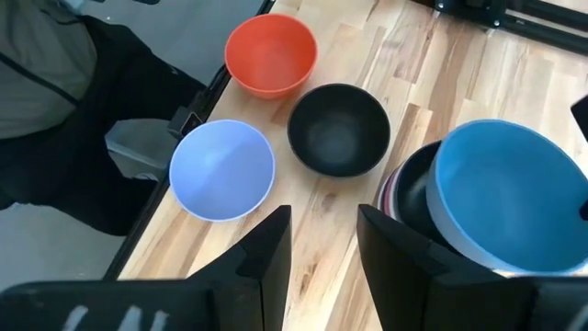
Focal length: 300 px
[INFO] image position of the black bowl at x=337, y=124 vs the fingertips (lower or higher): Higher
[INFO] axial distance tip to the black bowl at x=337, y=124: 15.2 inches
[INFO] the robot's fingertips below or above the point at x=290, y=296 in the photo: Above
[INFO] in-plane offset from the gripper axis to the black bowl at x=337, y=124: Right by 2.0 inches; down by 2.1 inches
